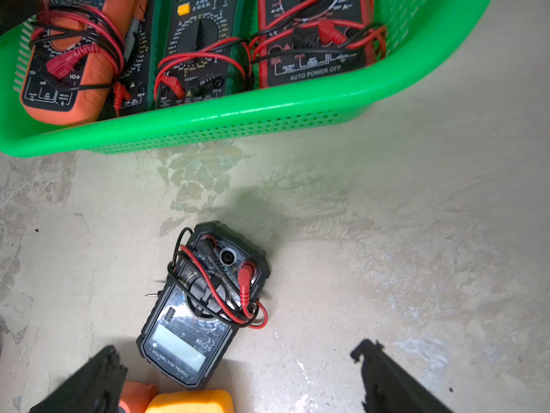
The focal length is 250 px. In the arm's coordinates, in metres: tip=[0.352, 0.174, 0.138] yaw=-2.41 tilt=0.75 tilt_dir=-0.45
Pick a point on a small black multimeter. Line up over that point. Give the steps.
Small black multimeter: at (199, 307)
Where the gripper would land: (289, 317)
Gap right in the picture: about -0.061 m
Gap up in the picture: about 0.009 m
Picture right, in the arm's axes = (cos(yaw), sin(yaw)) = (cos(-2.41), sin(-2.41)) = (-0.744, -0.668)
Picture up, in the arm's axes = (-sin(yaw), cos(yaw)) = (0.668, -0.744)
Move = gap right * picture right + gap up * picture up = -0.061 * (-0.744, -0.668) + 0.009 * (0.668, -0.744) = (0.051, 0.034) m
Goal = tip + move = (0.352, 0.174) + (0.051, 0.034) = (0.403, 0.208) m
Distance to move = sqrt(0.051^2 + 0.034^2) = 0.061 m
Lined up to begin with (within 0.02 m)? 0.061 >= 0.02, so no
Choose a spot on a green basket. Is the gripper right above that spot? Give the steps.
Green basket: at (196, 119)
Where the gripper would land: (289, 317)
Gap right in the picture: about -0.035 m
Gap up in the picture: about 0.115 m
Picture right, in the arm's axes = (cos(yaw), sin(yaw)) = (cos(-2.41), sin(-2.41)) = (-0.744, -0.668)
Picture up, in the arm's axes = (-sin(yaw), cos(yaw)) = (0.668, -0.744)
Move = gap right * picture right + gap up * picture up = -0.035 * (-0.744, -0.668) + 0.115 * (0.668, -0.744) = (0.103, -0.062) m
Goal = tip + move = (0.352, 0.174) + (0.103, -0.062) = (0.455, 0.112) m
Distance to move = sqrt(0.103^2 + (-0.062)^2) = 0.120 m
Lined up (within 0.02 m)? 0.120 >= 0.02, so no
